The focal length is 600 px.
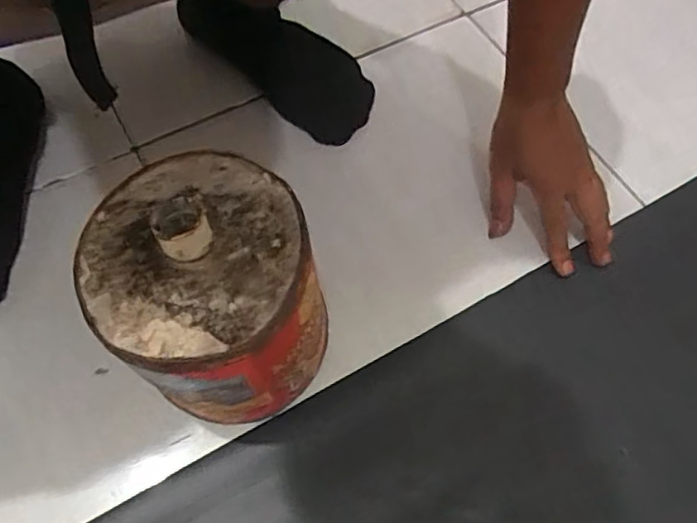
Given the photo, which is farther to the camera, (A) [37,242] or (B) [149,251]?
(A) [37,242]

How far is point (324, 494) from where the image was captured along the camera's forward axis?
0.461 meters

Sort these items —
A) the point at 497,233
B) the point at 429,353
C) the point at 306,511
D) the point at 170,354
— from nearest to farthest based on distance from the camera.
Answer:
the point at 170,354, the point at 306,511, the point at 429,353, the point at 497,233

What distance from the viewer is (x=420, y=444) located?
47.9 centimetres

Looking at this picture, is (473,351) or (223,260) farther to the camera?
(473,351)

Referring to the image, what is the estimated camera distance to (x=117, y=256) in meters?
0.367

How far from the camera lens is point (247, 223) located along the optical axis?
15.02 inches

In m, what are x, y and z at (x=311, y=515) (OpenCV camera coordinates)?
(-0.028, 0.192, 0.453)

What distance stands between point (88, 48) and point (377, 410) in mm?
355

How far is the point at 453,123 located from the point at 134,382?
1.294ft

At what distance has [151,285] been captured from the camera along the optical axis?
14.08 inches

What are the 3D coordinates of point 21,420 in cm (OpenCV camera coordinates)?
(-25.5, 12.4, 46.6)

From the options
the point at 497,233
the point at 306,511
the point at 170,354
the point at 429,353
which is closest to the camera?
the point at 170,354

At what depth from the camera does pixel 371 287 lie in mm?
531

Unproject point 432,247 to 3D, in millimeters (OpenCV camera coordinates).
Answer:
(77, -13, 552)

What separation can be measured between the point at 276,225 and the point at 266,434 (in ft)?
0.599

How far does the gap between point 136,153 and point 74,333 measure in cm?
18.5

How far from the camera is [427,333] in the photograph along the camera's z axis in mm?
505

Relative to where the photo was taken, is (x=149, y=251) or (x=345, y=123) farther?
(x=345, y=123)

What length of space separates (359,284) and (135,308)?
225 millimetres

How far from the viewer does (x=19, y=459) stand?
451 mm

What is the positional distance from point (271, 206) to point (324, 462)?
0.698ft

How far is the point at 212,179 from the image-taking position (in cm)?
40.2
